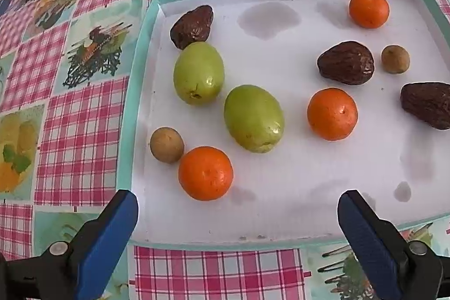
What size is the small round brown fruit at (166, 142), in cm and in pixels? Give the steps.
Physical size ~ 2.5 cm
Edges: (166, 127), (166, 163)
Size in the image = 163 - 127 = 36 px
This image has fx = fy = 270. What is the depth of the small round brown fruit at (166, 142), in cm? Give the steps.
Depth = focal length * physical size / size in the image = 270 * 2.5 / 36 = 18.8 cm
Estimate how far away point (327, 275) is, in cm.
14.8
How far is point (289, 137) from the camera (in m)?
0.190
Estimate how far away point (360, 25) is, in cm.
21.6
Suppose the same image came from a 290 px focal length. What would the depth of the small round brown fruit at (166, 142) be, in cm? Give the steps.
Depth = focal length * physical size / size in the image = 290 * 2.5 / 36 = 20.1 cm
